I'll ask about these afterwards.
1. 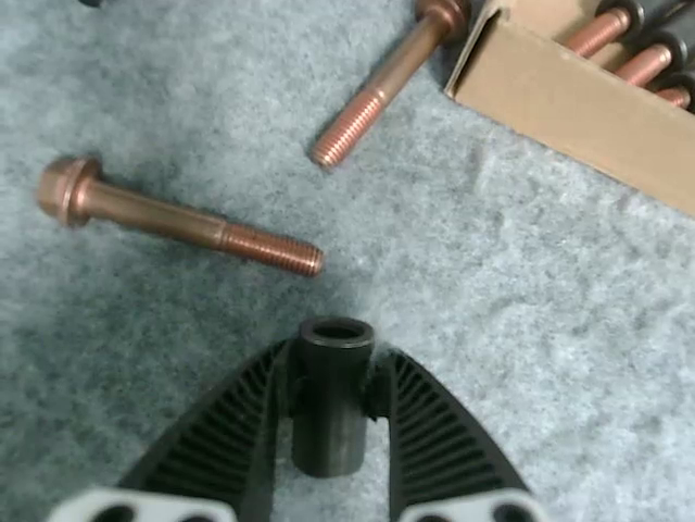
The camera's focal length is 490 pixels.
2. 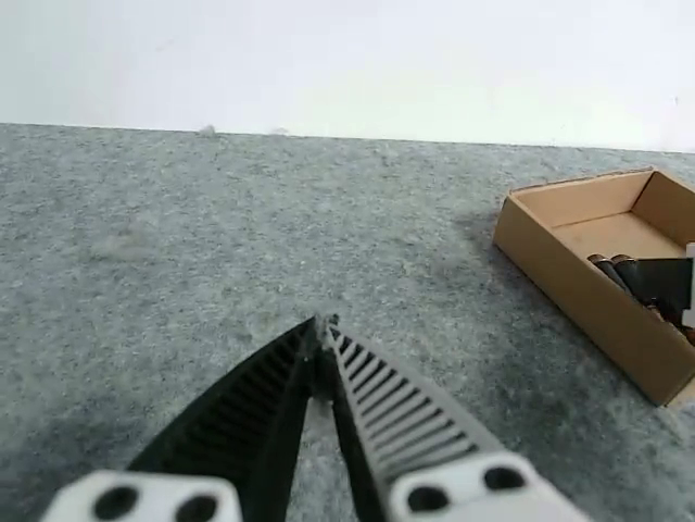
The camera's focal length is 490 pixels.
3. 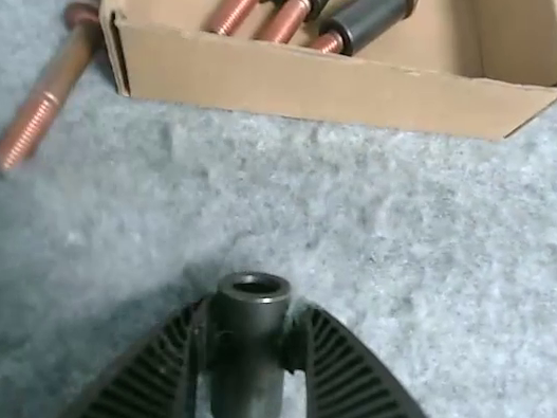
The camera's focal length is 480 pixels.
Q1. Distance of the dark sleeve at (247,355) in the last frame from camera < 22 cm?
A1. Yes

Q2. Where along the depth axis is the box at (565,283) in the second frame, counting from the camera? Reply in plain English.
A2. The box at (565,283) in the second frame lies at roughly 29.8 cm from the camera.

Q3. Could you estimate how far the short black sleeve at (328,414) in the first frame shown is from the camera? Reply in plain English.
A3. Seen from the camera, the short black sleeve at (328,414) in the first frame shown lies at a depth of 11.3 cm.

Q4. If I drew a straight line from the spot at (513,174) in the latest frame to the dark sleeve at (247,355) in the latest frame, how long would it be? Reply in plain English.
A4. From the spot at (513,174) in the latest frame to the dark sleeve at (247,355) in the latest frame it is 13.7 cm.

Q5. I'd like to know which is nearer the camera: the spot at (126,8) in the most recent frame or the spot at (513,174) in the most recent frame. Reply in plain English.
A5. For the spot at (126,8) in the most recent frame versus the spot at (513,174) in the most recent frame, closer to the camera is the spot at (126,8) in the most recent frame.

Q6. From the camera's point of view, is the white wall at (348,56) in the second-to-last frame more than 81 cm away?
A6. No

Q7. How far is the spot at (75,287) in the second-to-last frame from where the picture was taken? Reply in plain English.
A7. The photo places the spot at (75,287) in the second-to-last frame at a depth of 28.2 cm.

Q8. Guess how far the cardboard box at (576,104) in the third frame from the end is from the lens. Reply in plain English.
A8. The z-distance from the camera to the cardboard box at (576,104) in the third frame from the end is 14.3 cm.

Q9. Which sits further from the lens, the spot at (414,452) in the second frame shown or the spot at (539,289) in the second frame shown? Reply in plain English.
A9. Looking at the spot at (539,289) in the second frame shown and the spot at (414,452) in the second frame shown, the one further back is the spot at (539,289) in the second frame shown.

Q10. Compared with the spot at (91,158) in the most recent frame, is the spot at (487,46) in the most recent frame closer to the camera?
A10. No

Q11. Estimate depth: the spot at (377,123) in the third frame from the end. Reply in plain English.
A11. Measured from the camera, the spot at (377,123) in the third frame from the end is 15.8 cm away.

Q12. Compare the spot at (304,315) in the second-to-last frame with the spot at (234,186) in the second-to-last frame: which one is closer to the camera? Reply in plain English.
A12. From the camera's viewpoint, the closer of the spot at (304,315) in the second-to-last frame and the spot at (234,186) in the second-to-last frame is the spot at (304,315) in the second-to-last frame.

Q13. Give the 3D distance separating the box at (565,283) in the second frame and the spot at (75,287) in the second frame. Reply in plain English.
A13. The actual distance between the box at (565,283) in the second frame and the spot at (75,287) in the second frame is close to 28.8 cm.

